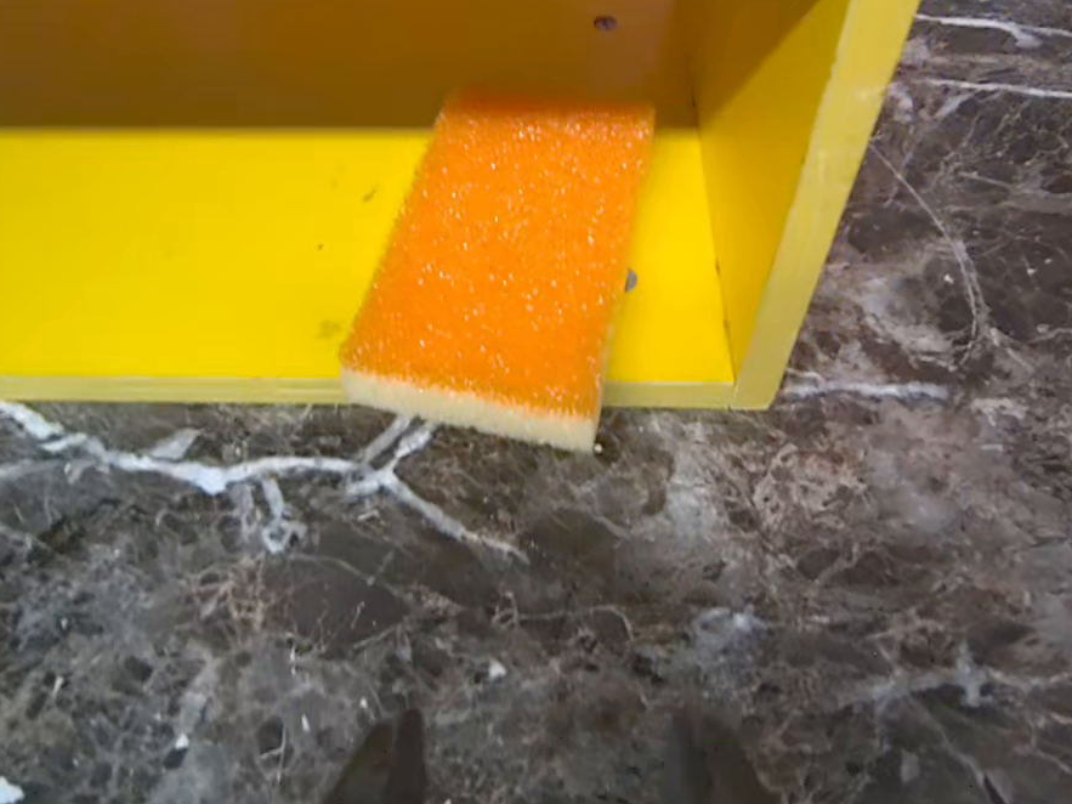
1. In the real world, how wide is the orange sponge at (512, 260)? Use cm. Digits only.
6.9
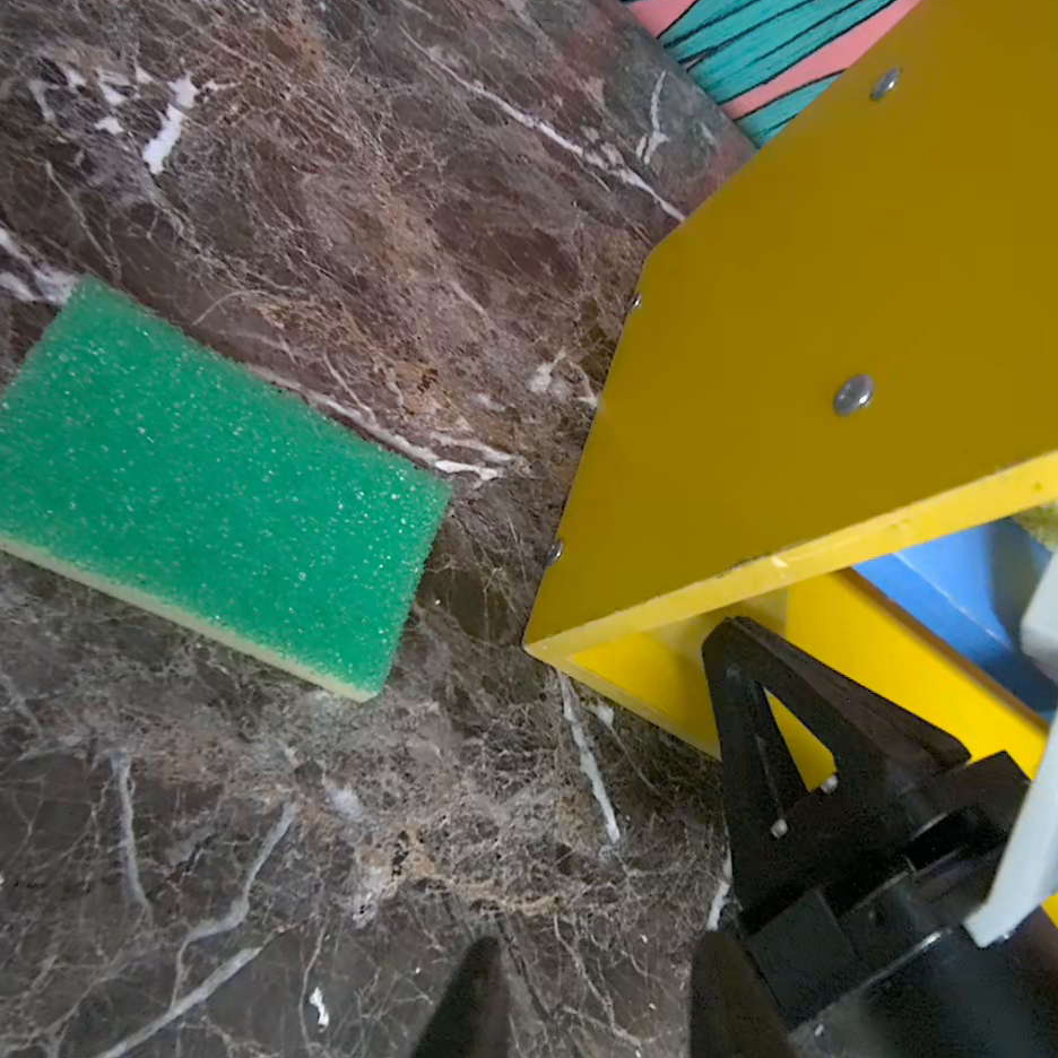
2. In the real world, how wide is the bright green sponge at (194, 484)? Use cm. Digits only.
6.8
